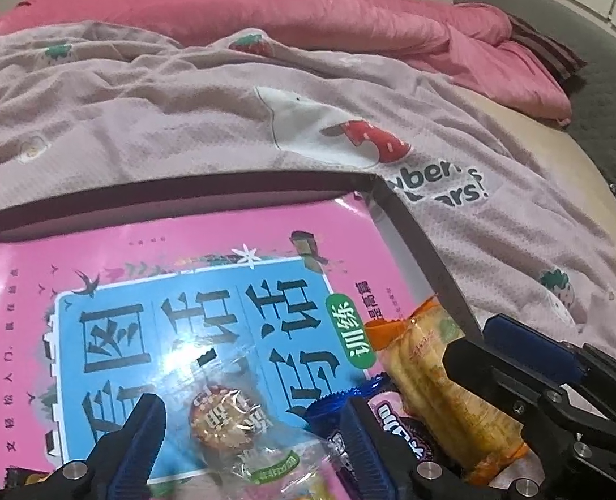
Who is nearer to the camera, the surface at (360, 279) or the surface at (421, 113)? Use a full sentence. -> In the depth comparison of the surface at (360, 279) and the surface at (421, 113), the closer one is the surface at (360, 279).
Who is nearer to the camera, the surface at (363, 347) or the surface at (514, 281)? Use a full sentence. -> In the depth comparison of the surface at (363, 347) and the surface at (514, 281), the closer one is the surface at (363, 347).
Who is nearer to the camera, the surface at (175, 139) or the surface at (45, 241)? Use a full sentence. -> In the depth comparison of the surface at (175, 139) and the surface at (45, 241), the closer one is the surface at (45, 241).
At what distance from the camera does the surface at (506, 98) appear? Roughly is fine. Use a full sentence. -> The distance between the camera and the surface at (506, 98) comes out to 0.85 metres.
